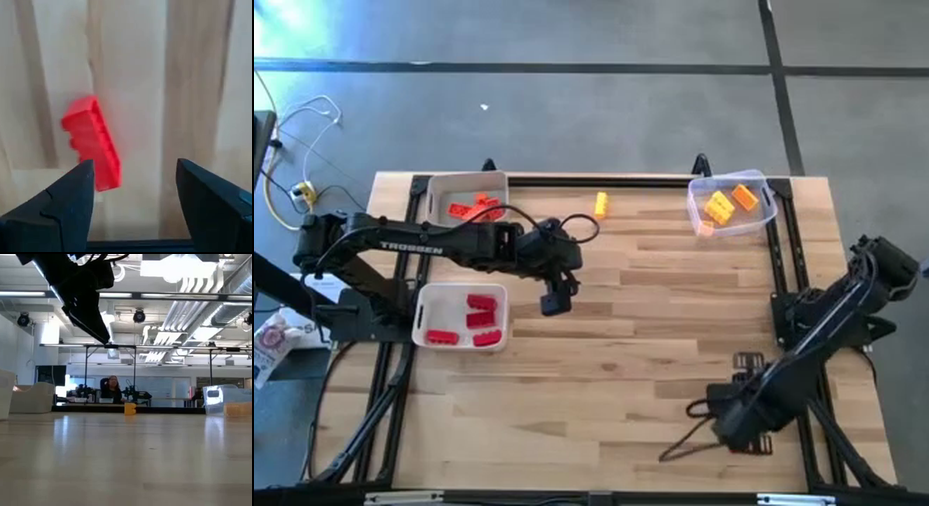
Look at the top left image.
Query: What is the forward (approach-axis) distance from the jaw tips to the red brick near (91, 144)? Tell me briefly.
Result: 5.5 centimeters forward.
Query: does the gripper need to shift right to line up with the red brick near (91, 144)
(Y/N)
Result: N.
